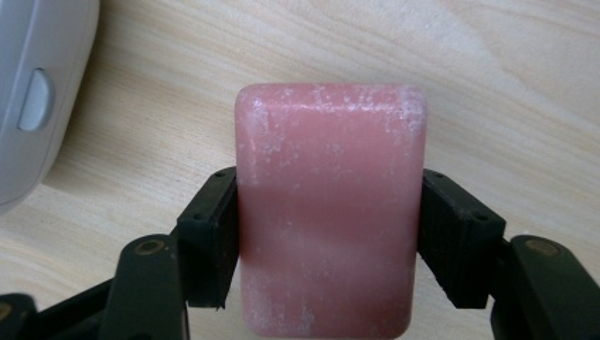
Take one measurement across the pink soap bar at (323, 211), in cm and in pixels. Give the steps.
Actual span ≈ 4.7 cm
Opposite edges: (239, 211), (418, 211)
Span in pixels = 418 - 239 = 179 px
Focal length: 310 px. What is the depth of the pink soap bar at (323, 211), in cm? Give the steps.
Depth = focal length * actual span / span in pixels = 310 * 4.7 / 179 = 8.1 cm
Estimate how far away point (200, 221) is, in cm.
6.8
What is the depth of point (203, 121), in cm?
13.7
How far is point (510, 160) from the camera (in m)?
0.13
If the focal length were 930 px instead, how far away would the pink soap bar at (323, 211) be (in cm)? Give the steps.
Depth = focal length * actual span / span in pixels = 930 * 4.7 / 179 = 24.4 cm
